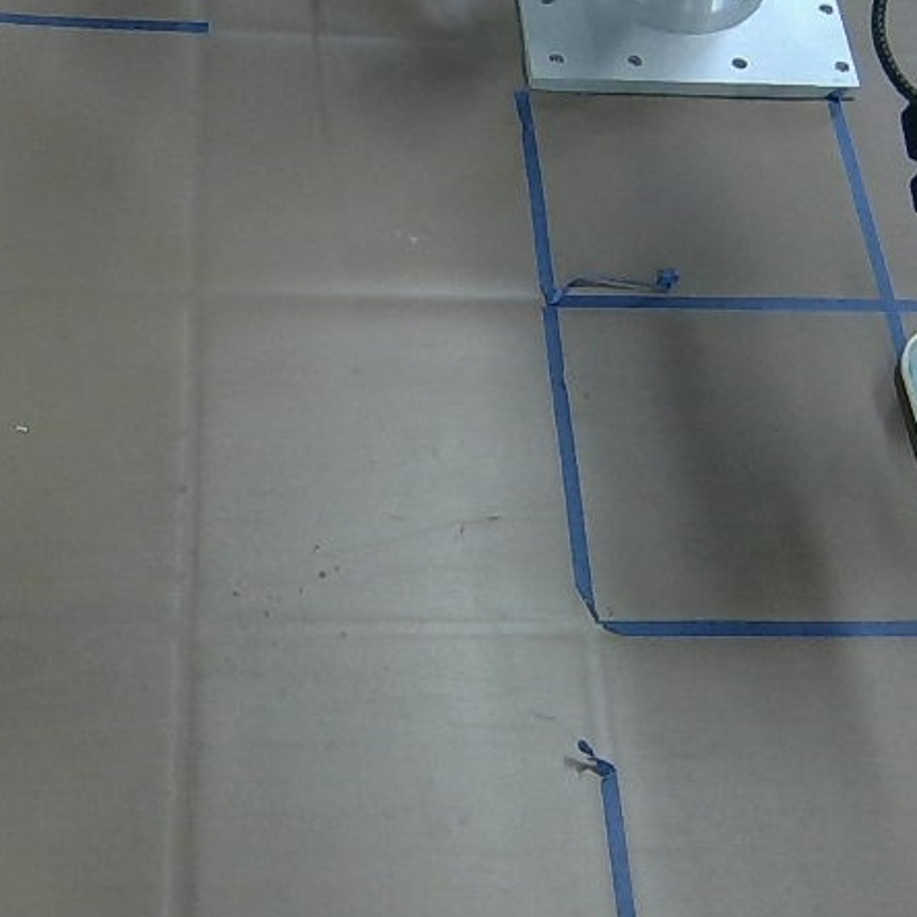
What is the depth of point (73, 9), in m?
1.10
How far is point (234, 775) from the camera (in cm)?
80.8
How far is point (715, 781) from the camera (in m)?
0.83
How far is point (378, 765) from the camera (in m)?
0.82
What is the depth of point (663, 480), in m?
0.92
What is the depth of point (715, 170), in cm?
104.9
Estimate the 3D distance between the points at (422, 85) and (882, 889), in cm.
62.6
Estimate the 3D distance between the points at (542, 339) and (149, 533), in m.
0.30
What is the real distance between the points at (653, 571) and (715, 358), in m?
0.17
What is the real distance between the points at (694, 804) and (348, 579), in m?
0.24
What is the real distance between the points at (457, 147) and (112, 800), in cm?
52.4
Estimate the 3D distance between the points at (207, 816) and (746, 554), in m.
0.37
